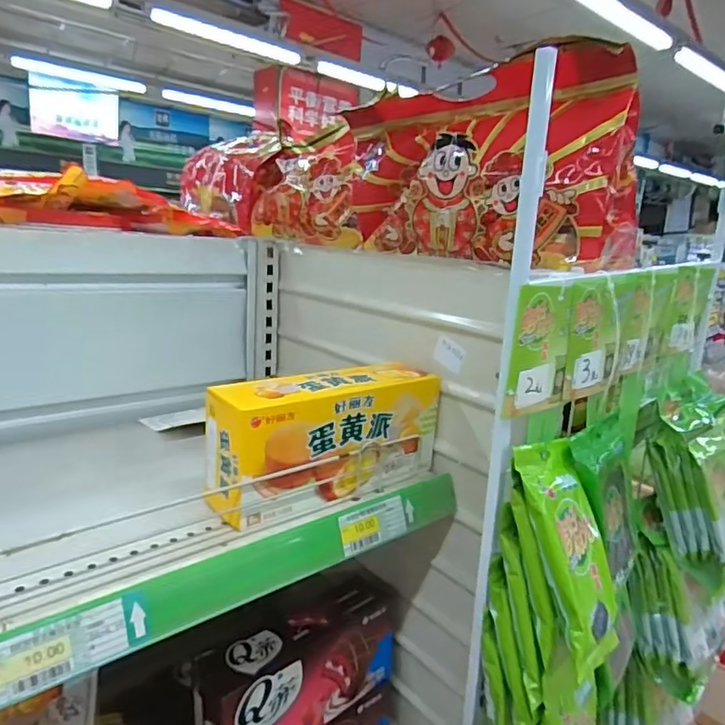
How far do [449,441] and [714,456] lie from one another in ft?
0.951

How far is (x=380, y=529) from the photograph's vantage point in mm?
519

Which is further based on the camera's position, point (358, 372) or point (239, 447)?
point (358, 372)

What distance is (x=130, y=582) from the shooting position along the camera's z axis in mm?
387

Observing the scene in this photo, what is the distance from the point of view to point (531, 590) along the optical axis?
16.52 inches

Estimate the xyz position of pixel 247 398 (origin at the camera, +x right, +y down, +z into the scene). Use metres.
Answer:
(-0.095, 0.029, 0.454)

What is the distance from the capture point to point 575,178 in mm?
462

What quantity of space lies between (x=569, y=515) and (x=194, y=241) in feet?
1.885

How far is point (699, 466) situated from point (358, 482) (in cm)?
36.4

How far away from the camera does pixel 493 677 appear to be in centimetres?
45.4

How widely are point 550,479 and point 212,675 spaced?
1.187 feet

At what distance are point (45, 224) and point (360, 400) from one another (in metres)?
0.435

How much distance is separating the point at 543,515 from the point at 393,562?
31.9cm

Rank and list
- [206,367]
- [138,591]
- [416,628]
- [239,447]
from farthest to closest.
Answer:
[206,367] → [416,628] → [239,447] → [138,591]

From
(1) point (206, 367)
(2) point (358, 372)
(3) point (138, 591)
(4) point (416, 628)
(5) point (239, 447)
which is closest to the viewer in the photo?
(3) point (138, 591)

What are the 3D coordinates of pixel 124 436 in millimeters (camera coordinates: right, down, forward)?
(-282, 88, 653)

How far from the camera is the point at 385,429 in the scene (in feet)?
1.769

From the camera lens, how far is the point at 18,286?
2.114 feet

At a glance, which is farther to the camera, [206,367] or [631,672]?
[206,367]

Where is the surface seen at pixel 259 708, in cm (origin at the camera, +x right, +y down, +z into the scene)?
(-9.8, 32.7, 52.2)

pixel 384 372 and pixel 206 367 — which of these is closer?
pixel 384 372

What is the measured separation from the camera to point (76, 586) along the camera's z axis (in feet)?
1.244

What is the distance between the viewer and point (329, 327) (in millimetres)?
753
